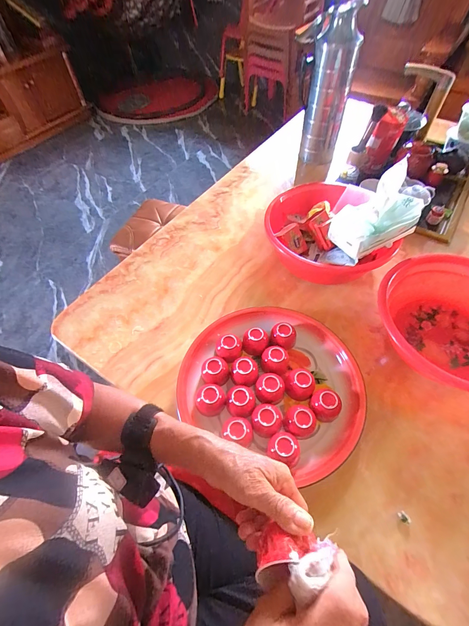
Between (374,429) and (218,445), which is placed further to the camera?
(374,429)

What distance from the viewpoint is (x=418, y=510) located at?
455 millimetres

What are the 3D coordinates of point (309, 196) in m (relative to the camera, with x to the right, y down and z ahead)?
(0.196, -0.304, 0.767)

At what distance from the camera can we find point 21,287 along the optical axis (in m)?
1.617

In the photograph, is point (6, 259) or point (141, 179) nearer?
point (6, 259)

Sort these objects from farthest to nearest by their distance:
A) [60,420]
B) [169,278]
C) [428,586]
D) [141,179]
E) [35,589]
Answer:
1. [141,179]
2. [169,278]
3. [428,586]
4. [60,420]
5. [35,589]

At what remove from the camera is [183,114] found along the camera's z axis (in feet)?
7.925

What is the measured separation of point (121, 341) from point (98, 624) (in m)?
0.481

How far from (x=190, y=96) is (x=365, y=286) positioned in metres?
2.203

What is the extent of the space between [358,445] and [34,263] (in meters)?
1.954

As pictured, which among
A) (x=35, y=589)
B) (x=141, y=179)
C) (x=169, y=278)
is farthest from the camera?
(x=141, y=179)

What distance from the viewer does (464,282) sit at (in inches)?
26.48

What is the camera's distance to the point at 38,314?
1.510 metres

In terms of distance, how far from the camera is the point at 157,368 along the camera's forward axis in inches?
23.79

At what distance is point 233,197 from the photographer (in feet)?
3.043

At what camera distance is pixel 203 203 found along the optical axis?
36.44 inches

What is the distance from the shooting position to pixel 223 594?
1.222 feet

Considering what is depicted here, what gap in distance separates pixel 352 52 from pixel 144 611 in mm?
1206

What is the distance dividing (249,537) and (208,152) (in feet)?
7.536

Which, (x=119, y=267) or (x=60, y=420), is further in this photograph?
(x=119, y=267)

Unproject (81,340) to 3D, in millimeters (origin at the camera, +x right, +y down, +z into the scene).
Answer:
(-337, 60, 647)

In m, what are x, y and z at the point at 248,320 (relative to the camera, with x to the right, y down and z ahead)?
(0.029, 0.017, 0.625)

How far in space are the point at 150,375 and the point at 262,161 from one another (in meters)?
0.940
